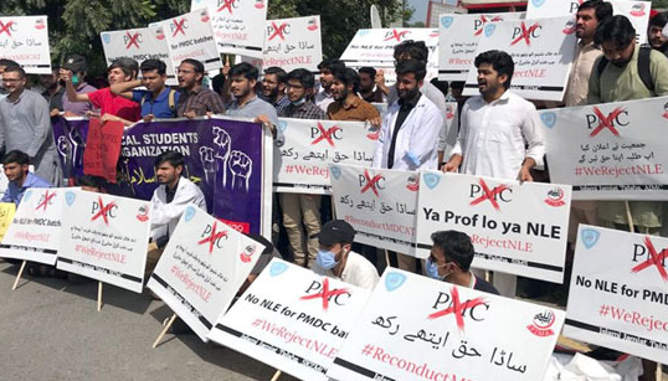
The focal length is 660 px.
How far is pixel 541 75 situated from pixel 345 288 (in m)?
2.77

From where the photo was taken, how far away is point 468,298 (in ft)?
11.8

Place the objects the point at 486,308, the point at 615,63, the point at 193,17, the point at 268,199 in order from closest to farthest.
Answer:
the point at 486,308, the point at 615,63, the point at 268,199, the point at 193,17

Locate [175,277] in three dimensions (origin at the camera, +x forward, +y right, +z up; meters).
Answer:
(5.06, -1.19, -0.66)

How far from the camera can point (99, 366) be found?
4.54m

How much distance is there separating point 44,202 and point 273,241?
2354 mm

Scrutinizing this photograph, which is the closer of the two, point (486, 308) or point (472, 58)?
point (486, 308)

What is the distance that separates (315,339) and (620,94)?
2.82 metres

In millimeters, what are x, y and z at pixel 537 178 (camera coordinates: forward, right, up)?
(5500, 1713, 105)

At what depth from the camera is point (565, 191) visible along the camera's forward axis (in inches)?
171

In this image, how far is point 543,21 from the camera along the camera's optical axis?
5.75m

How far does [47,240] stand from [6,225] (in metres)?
1.07

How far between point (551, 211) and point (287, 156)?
2727 millimetres

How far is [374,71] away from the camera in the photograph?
23.3 feet

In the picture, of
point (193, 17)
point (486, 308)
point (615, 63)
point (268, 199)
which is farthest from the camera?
point (193, 17)

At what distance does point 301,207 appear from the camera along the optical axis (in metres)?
6.46

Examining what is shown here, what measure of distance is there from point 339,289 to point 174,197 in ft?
7.68

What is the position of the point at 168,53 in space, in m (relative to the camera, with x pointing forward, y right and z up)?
(8.06, -1.97, 1.63)

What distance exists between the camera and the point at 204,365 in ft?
14.8

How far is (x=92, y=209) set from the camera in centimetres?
590

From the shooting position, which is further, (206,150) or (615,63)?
(206,150)

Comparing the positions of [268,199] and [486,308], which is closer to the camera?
[486,308]

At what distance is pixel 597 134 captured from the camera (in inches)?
188
